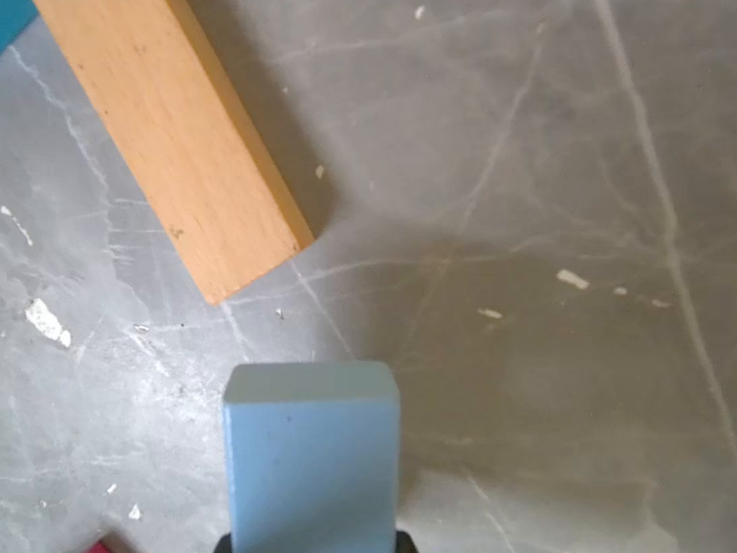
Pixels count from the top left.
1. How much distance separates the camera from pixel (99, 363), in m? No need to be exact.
0.12 meters.
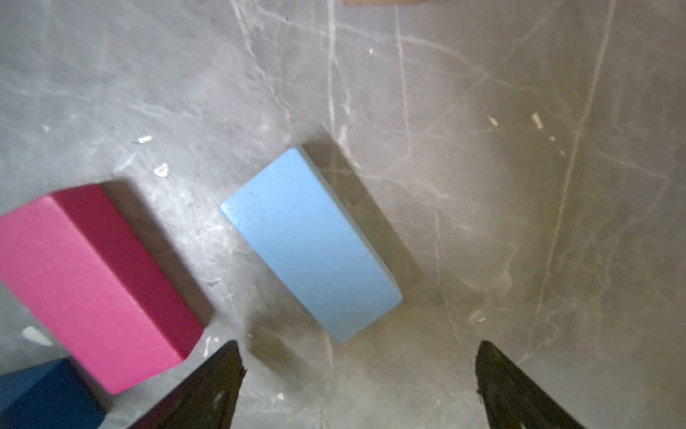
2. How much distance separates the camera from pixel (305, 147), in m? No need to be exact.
0.09 meters.
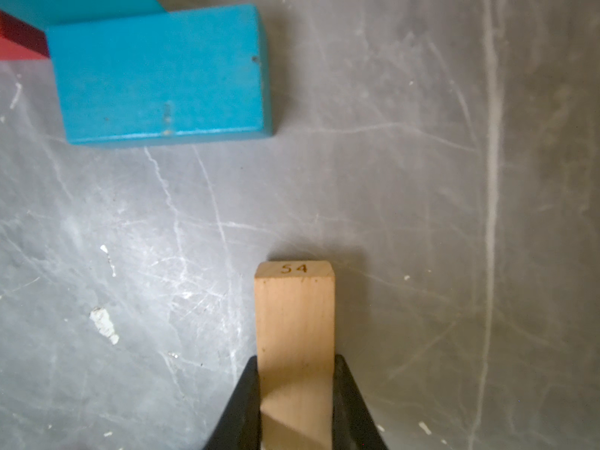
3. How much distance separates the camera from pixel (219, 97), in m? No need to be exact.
0.07 meters.
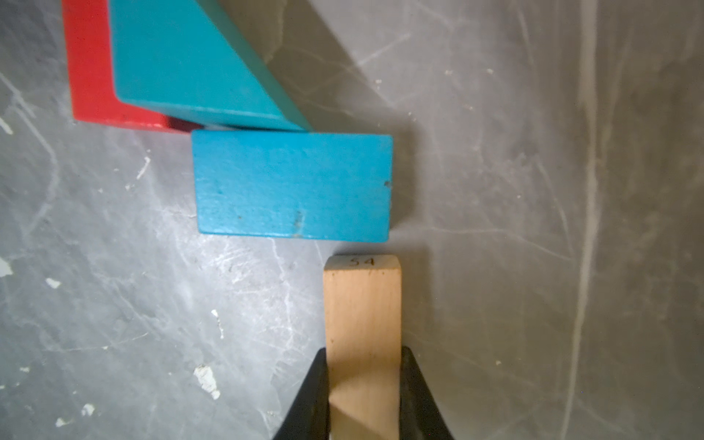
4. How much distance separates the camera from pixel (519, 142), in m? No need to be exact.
0.08 meters.
